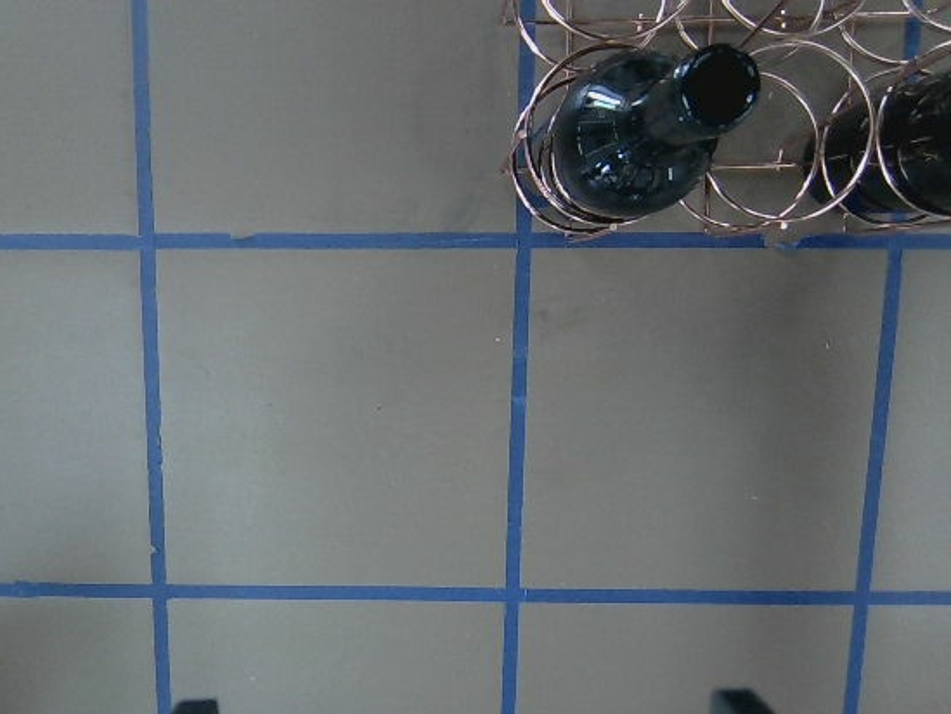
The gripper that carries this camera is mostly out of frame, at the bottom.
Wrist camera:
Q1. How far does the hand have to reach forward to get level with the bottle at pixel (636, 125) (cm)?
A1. 16.8 cm

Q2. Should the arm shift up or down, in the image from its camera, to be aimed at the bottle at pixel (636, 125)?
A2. up

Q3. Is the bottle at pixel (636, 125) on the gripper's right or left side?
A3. right

